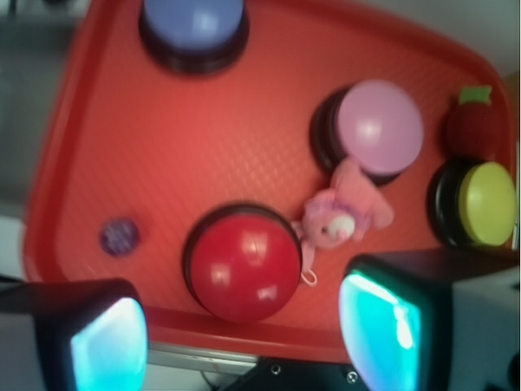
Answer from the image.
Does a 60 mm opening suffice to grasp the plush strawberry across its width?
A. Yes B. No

A

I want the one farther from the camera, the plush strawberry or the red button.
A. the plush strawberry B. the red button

A

